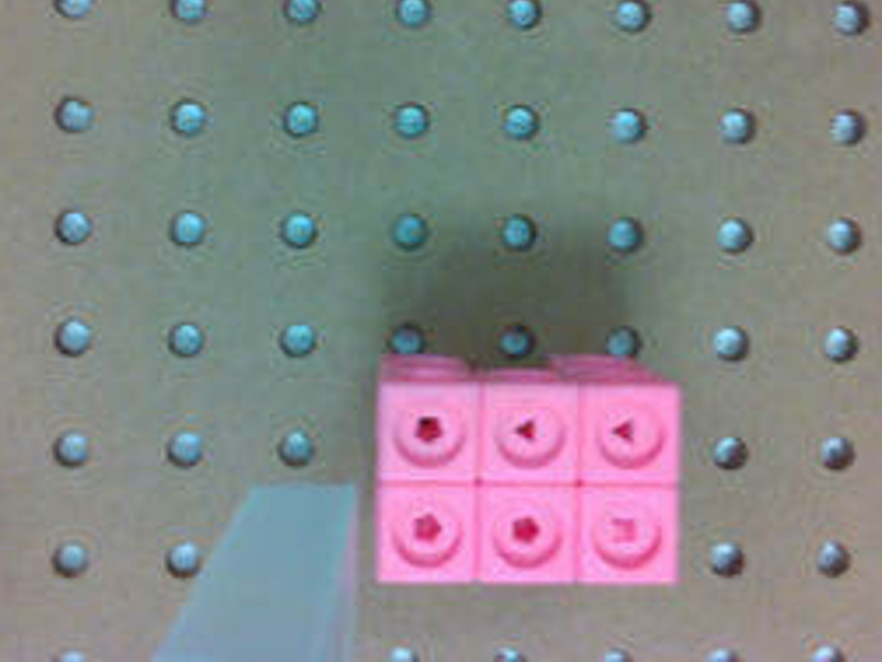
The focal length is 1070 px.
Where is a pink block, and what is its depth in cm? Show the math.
Pixel: (421, 520)
Edge pixels: (376, 534), (474, 534)
Size in the image = 474 - 376 = 98 px
Real size ≈ 1.8 cm
Depth = focal length · real size / size in the image = 1070 · 1.8 / 98 = 19.7 cm
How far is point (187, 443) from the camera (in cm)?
23.3
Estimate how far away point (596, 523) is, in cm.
19.8
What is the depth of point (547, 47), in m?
0.235
